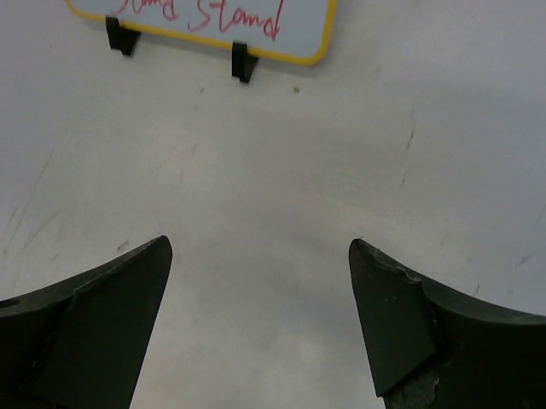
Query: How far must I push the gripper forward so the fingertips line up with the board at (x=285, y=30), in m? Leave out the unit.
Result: 0.215
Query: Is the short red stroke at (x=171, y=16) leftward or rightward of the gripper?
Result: left
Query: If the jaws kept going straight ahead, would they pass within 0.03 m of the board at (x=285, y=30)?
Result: yes
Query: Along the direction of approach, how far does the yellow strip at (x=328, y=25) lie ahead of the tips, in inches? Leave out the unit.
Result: 8.1
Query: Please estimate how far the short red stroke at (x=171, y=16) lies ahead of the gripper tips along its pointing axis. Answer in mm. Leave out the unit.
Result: 265
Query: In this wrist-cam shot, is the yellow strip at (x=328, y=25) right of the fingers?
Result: yes
